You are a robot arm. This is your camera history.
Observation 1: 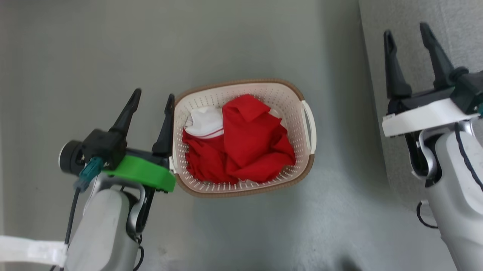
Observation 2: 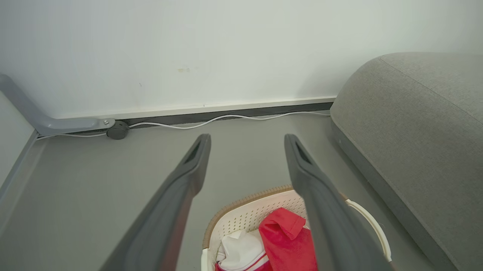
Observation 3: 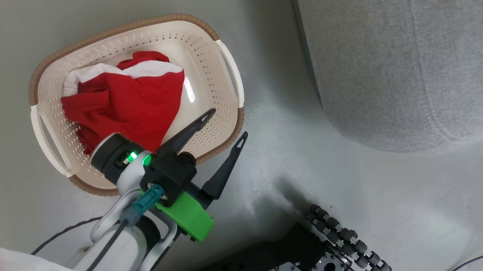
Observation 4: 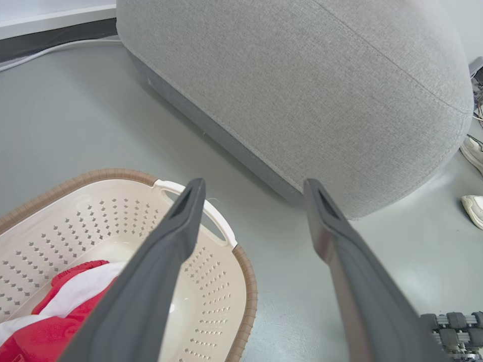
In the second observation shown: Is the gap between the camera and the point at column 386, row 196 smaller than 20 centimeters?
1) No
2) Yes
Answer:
1)
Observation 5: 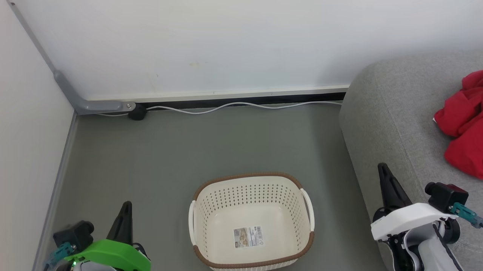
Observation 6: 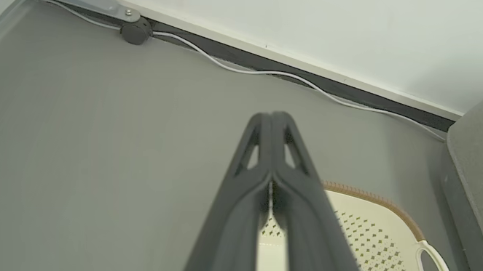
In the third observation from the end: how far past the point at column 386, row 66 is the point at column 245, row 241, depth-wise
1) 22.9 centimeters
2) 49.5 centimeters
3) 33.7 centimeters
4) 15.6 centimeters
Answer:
4)
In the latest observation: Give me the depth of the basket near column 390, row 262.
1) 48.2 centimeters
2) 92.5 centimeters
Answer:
1)
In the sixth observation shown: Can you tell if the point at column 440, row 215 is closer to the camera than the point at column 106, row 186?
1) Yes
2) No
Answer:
2)
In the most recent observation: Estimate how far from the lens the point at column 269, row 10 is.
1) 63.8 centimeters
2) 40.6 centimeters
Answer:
1)
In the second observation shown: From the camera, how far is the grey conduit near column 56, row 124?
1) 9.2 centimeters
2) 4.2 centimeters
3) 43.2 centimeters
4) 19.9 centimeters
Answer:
3)
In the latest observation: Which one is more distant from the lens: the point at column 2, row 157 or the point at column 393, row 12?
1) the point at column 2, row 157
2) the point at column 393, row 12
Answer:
2)
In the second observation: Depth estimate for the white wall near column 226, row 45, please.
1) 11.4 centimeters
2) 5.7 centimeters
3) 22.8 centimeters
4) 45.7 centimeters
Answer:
4)
